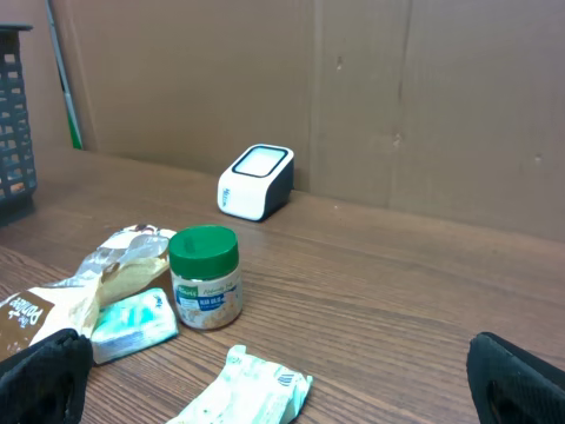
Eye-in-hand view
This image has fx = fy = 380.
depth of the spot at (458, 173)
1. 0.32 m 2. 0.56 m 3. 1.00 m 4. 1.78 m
2.

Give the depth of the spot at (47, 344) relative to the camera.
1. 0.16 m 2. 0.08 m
2.

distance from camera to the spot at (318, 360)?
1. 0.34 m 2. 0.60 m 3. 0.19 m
1.

